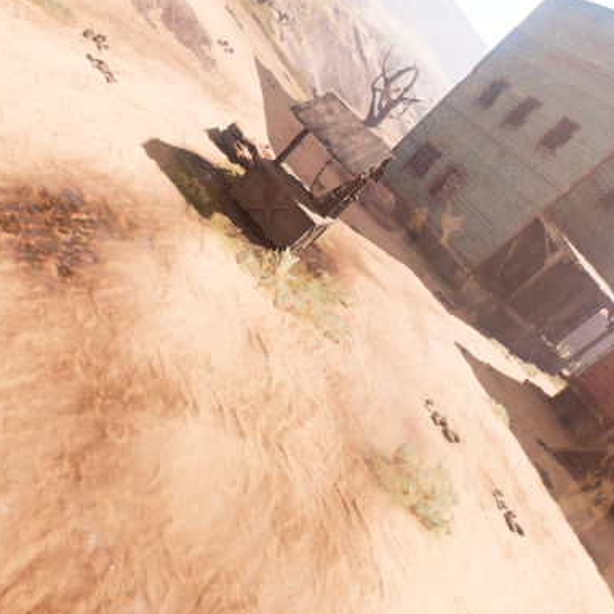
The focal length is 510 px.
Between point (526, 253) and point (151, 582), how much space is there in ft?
60.0

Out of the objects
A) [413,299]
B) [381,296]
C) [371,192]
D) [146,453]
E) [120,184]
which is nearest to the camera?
[146,453]

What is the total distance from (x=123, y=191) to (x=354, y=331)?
410 centimetres

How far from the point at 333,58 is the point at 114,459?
4171 centimetres

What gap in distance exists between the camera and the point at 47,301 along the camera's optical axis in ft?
12.6

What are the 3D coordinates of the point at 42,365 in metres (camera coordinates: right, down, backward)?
(-1.78, 0.37, -3.46)

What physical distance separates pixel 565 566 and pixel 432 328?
209 inches

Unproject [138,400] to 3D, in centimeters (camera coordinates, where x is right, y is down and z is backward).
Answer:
(-127, 67, -394)

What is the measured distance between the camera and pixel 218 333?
17.6 ft

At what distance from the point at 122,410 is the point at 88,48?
7.27m

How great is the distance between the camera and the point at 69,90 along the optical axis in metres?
6.49

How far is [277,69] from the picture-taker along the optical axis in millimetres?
20830

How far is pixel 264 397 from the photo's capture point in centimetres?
520

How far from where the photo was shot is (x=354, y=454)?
5.62m

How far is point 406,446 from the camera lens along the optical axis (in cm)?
646

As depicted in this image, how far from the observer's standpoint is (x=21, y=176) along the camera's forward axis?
15.0 feet

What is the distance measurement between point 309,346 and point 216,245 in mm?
1804

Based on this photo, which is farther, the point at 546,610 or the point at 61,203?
the point at 546,610

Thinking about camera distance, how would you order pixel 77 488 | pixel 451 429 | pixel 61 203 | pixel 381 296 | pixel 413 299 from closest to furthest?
1. pixel 77 488
2. pixel 61 203
3. pixel 451 429
4. pixel 381 296
5. pixel 413 299

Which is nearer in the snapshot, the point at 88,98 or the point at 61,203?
the point at 61,203

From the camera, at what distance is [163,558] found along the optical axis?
330cm

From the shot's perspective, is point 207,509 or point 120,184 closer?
point 207,509

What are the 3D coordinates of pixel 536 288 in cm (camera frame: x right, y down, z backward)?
(893, -88, -2050)
